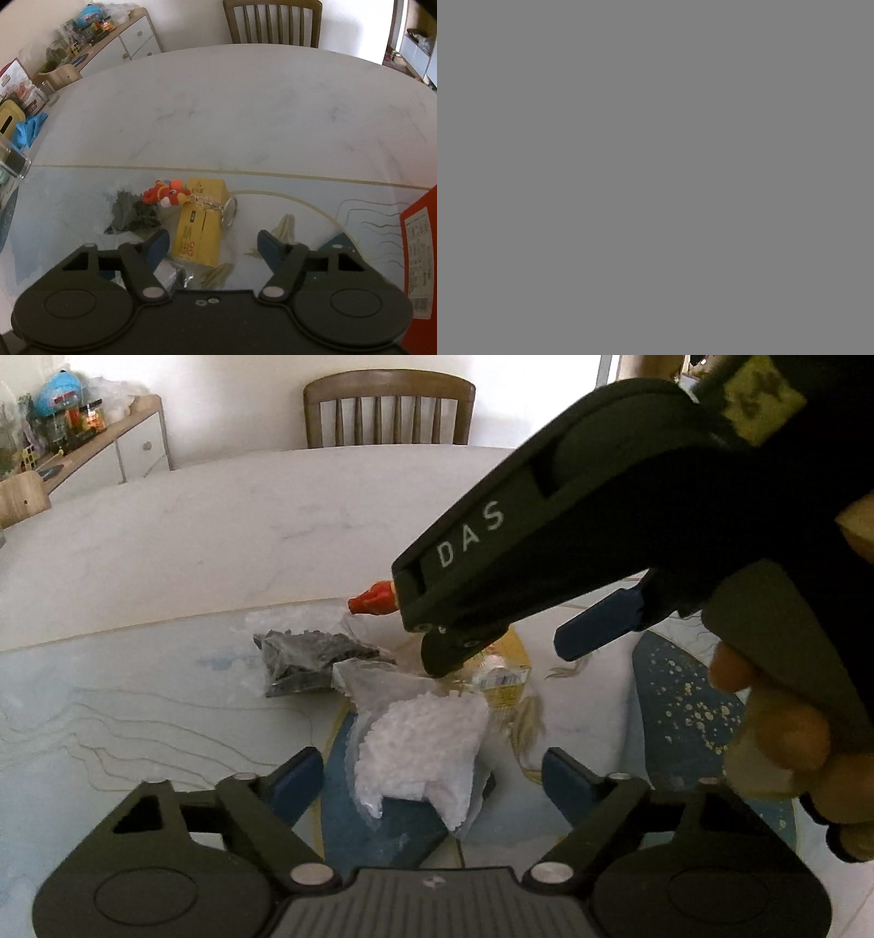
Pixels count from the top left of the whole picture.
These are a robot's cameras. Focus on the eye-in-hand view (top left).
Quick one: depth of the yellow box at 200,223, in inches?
~6.0 inches
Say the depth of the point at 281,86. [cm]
~25.2 centimeters
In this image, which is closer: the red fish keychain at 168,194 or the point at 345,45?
The red fish keychain at 168,194
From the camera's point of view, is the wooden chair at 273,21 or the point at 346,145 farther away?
The wooden chair at 273,21
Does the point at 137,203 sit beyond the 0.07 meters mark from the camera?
Yep
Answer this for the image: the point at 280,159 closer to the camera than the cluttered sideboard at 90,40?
Yep
